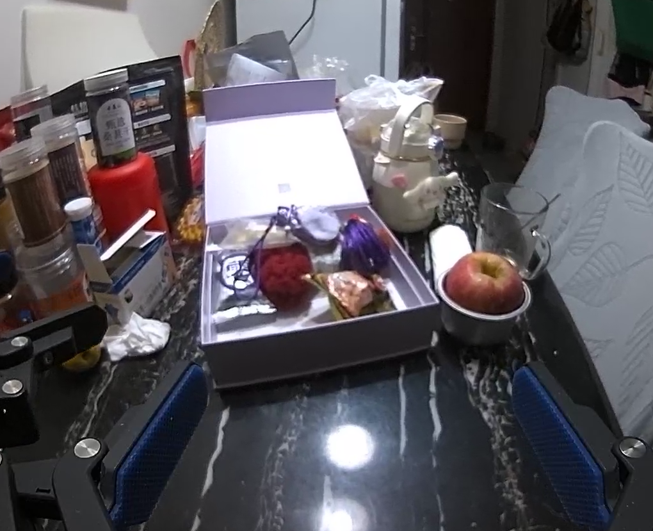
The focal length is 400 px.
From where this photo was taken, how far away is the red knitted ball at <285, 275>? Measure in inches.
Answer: The depth is 16.4 in.
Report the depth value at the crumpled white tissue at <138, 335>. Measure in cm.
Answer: Around 38.5 cm.
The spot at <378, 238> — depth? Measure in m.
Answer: Estimated at 0.440 m.
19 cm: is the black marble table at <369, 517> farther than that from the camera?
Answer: Yes.
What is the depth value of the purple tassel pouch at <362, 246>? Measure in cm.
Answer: About 43.2 cm.
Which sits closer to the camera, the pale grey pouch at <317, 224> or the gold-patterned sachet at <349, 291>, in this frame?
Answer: That's the gold-patterned sachet.
